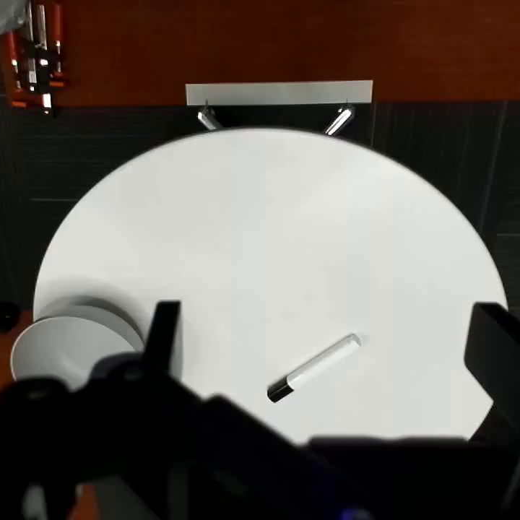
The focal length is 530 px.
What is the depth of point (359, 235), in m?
0.597
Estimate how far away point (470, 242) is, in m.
0.589
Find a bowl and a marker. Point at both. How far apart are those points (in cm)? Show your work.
Bowl: pixel (68, 344), depth ≈ 64.1 cm
Marker: pixel (313, 366), depth ≈ 66.6 cm
Offset in the image plane ≈ 30.3 cm
Depth offset = 66.6 - 64.1 = 2.5 cm
Distance = √(offset in the image plane² + depth offset²) = √(30.3² + 2.5²) = 30.4 cm
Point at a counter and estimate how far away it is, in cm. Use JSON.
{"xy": [263, 217], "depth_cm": 59.8}
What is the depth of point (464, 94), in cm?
124.4
